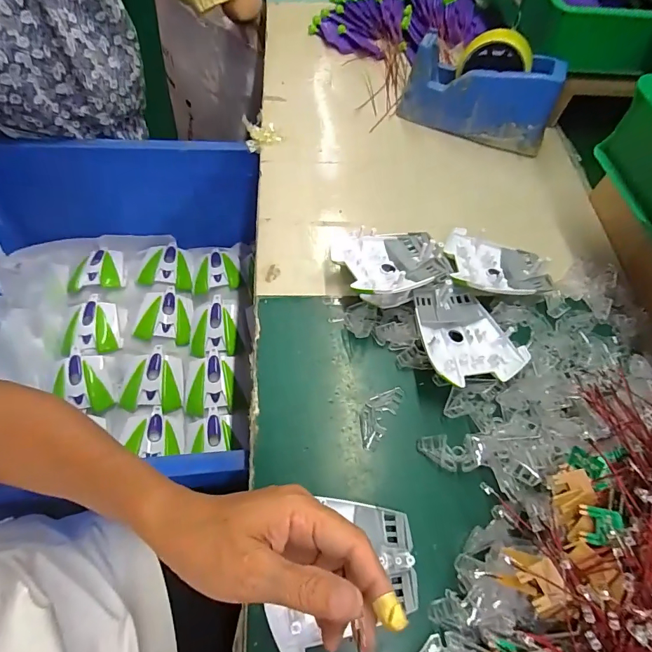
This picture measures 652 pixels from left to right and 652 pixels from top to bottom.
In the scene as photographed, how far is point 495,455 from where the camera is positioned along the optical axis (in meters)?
0.348

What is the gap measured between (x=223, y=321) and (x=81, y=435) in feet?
1.310

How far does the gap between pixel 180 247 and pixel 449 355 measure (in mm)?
582

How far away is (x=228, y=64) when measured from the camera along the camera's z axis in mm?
910

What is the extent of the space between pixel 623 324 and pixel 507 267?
0.133 metres

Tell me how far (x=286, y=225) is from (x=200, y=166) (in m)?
0.249

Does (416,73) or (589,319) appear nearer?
(589,319)

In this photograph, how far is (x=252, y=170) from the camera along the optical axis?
2.095 ft

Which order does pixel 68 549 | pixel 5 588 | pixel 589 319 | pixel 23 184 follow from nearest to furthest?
pixel 5 588
pixel 68 549
pixel 589 319
pixel 23 184

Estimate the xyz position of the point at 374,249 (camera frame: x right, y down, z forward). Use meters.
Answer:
(0.053, -0.083, 0.438)

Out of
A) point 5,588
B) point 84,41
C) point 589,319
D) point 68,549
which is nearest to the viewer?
point 5,588

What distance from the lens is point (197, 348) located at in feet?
2.203

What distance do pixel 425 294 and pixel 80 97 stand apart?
0.554m

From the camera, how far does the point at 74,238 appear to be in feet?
2.399

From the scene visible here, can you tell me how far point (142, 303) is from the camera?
2.228 ft

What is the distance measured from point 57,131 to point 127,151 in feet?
0.308

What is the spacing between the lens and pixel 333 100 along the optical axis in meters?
0.605

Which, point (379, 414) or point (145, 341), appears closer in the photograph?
point (379, 414)

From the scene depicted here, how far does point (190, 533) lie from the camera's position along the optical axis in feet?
0.709

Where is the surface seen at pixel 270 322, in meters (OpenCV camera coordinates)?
(-0.058, -0.004, 0.419)

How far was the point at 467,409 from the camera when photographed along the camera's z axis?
14.69 inches

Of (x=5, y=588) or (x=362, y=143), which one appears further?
(x=362, y=143)

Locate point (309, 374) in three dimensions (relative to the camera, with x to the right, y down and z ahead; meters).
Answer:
(-0.016, 0.047, 0.393)
